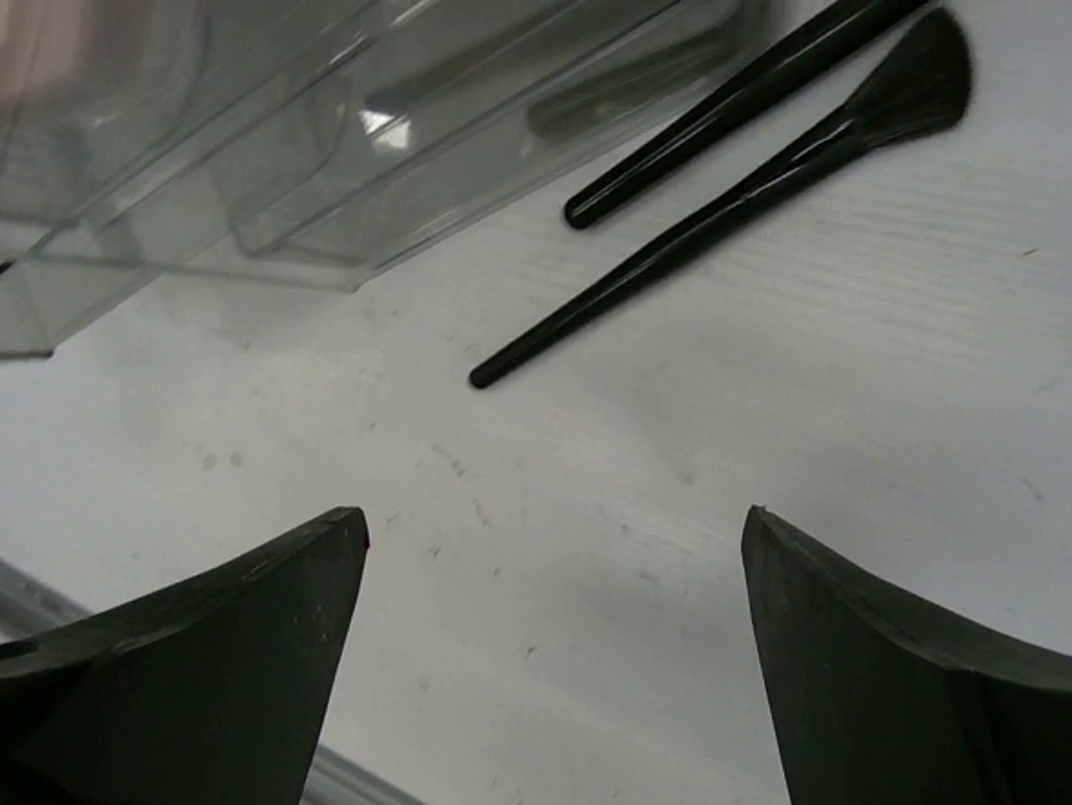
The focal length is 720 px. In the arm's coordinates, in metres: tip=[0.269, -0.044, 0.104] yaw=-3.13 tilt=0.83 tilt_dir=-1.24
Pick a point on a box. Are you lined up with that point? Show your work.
Box: at (275, 148)
Spot straight below the gripper: (655, 468)
Error right in the image ~ -0.149 m
Error up in the image ~ 0.116 m
Image right, in the arm's axes = (cos(yaw), sin(yaw)) = (cos(-3.13), sin(-3.13)) = (-1.000, -0.012)
Image up, in the arm's axes = (-sin(yaw), cos(yaw)) = (0.012, -1.000)
Move = error right * image right + error up * image up = -0.149 * (-1.000, -0.012) + 0.116 * (0.012, -1.000) = (0.150, -0.114) m
Goal = tip + move = (0.269, -0.044) + (0.150, -0.114) = (0.419, -0.158) m
Distance to move = sqrt(0.150**2 + (-0.114)**2) = 0.188 m
Lined up (within 0.02 m)? 0.188 >= 0.02, so no
